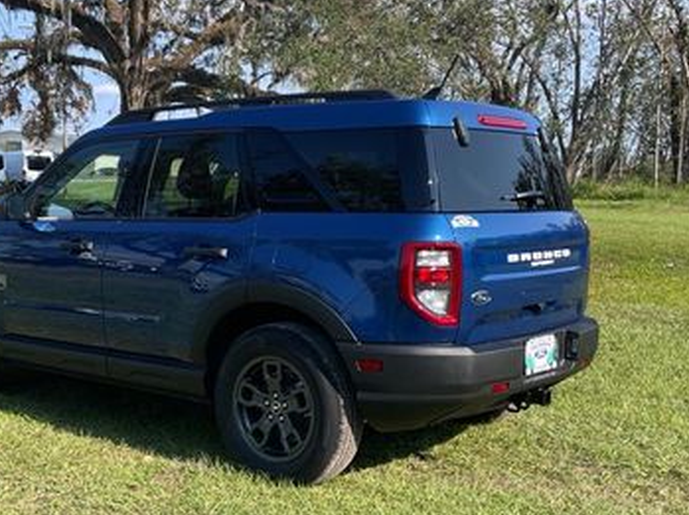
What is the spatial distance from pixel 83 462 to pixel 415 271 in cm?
198

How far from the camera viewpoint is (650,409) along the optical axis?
6.21 m

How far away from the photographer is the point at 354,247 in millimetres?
4409

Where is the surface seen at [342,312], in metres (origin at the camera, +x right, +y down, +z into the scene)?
(-0.01, 0.25, 4.44)

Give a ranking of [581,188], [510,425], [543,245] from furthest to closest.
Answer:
[581,188]
[510,425]
[543,245]

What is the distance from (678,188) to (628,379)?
112 ft

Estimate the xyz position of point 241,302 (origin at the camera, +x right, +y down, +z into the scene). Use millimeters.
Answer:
(-501, 221, 4766)

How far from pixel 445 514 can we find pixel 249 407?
3.72 feet

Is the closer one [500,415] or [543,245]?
[543,245]

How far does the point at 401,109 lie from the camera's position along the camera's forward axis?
178 inches

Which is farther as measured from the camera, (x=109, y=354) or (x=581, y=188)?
(x=581, y=188)

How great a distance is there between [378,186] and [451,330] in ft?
2.41

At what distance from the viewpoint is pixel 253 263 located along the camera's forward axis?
4719mm

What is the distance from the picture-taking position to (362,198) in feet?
14.9

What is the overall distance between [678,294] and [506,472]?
8.04 metres

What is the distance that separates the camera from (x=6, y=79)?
2882 centimetres

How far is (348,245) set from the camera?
4.43 m

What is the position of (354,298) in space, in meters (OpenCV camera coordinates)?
(0.04, 0.19, 4.41)

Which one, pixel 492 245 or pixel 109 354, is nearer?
pixel 492 245

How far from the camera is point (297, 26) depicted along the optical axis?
86.9 ft

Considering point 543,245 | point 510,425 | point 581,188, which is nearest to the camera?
point 543,245

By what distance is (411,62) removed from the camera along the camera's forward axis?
2868 cm

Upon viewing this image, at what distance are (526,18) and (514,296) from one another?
4201cm
